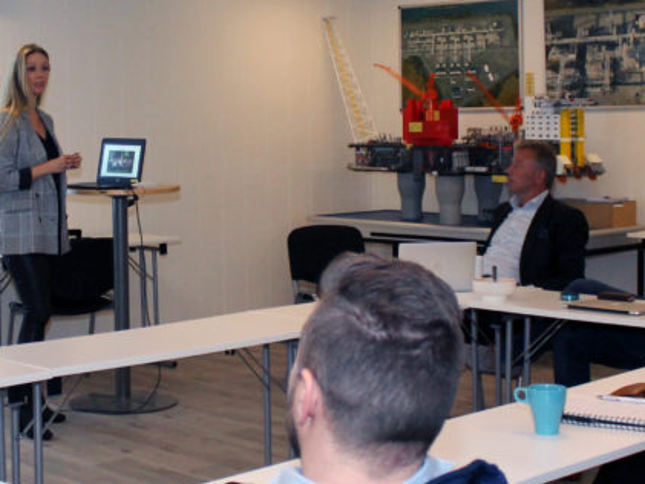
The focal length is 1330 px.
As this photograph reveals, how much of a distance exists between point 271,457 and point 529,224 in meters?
1.51

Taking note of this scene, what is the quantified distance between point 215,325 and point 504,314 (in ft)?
4.36

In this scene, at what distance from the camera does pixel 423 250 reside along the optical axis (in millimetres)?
5234

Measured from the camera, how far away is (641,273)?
793 centimetres

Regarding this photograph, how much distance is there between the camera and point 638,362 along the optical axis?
5223 millimetres

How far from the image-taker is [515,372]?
596 cm

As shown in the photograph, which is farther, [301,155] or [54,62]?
[301,155]

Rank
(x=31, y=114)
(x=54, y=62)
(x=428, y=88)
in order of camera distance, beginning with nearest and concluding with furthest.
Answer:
(x=31, y=114) → (x=54, y=62) → (x=428, y=88)

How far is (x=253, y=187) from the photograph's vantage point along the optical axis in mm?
8845

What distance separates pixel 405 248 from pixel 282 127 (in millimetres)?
3766

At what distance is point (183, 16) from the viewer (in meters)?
8.34

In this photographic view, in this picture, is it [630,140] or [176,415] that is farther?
[630,140]

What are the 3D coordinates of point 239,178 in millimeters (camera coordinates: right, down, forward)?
(-548, -420, 8744)

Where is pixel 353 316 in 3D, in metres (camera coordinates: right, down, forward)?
(0.03, 0.08, 1.50)

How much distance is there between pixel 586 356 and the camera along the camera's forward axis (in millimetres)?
5353

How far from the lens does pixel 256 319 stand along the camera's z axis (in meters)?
4.92

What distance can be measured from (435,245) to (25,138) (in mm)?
2051

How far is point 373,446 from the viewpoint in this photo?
148cm

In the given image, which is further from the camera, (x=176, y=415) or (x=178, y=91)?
(x=178, y=91)

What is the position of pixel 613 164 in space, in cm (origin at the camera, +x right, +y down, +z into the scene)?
(178, -47, 832)

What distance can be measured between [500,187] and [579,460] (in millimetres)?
5640

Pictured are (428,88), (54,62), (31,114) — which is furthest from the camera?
(428,88)

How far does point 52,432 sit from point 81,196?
2.07m
